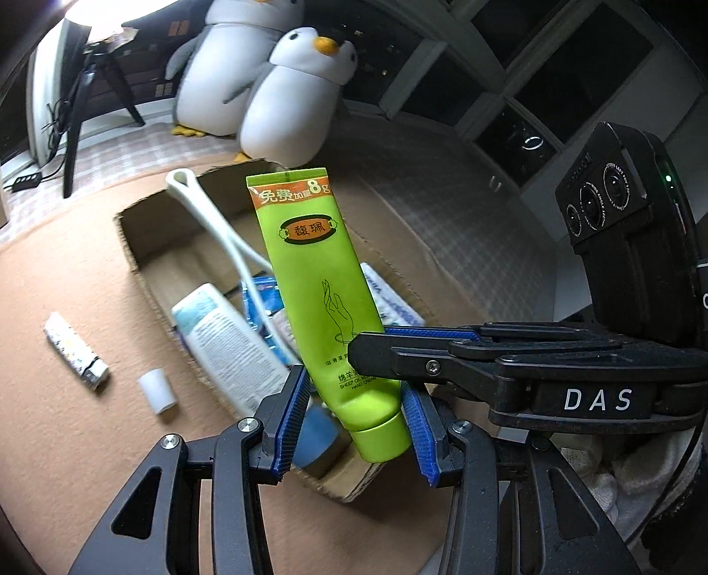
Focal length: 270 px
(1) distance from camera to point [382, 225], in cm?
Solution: Roughly 37.6cm.
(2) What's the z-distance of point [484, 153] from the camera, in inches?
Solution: Roughly 49.4in.
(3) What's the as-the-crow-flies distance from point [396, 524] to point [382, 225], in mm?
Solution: Roughly 362mm.
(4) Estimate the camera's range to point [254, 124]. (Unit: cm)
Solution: Roughly 26.2cm.
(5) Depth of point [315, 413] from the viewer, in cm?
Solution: Roughly 17.2cm.
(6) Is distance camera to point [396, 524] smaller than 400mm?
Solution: Yes.
